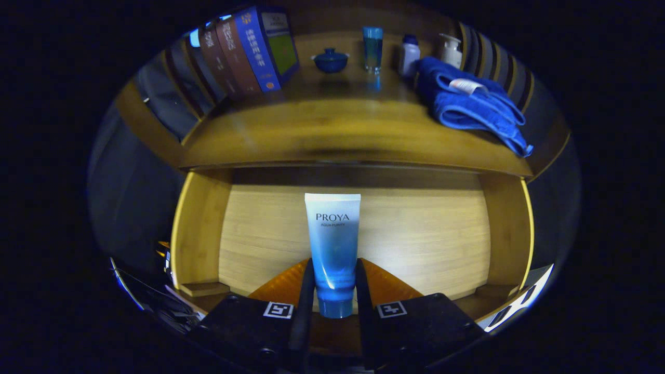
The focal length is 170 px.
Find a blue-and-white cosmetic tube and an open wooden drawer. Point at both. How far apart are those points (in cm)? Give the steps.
Blue-and-white cosmetic tube: pixel (332, 244), depth ≈ 12.3 cm
Open wooden drawer: pixel (197, 234), depth ≈ 18.9 cm
Offset in the image plane ≈ 21.2 cm
Depth offset = 18.9 - 12.3 = 6.6 cm
Total distance = sqrt(offset in the image plane^2 + depth offset^2) = sqrt(21.2^2 + 6.6^2) = 22.2 cm
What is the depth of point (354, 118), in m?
0.174
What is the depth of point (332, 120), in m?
0.175
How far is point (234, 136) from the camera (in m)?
0.182
